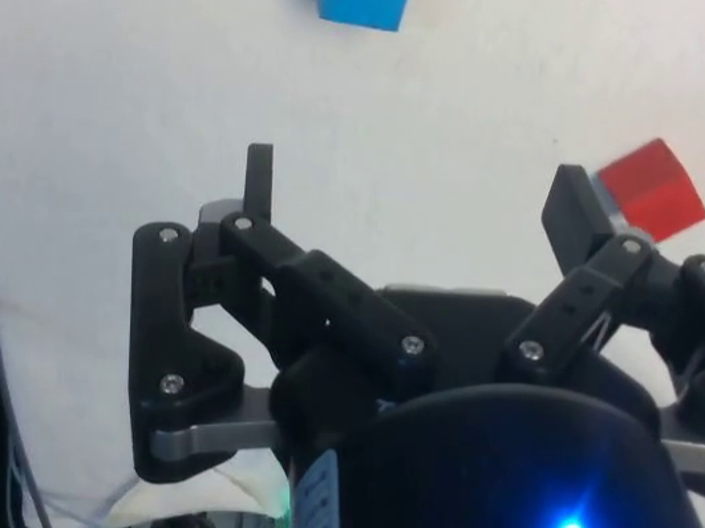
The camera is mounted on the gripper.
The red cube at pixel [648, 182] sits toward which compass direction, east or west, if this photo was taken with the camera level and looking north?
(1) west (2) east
(2)
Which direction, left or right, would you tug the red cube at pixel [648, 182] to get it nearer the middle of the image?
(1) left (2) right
(1)
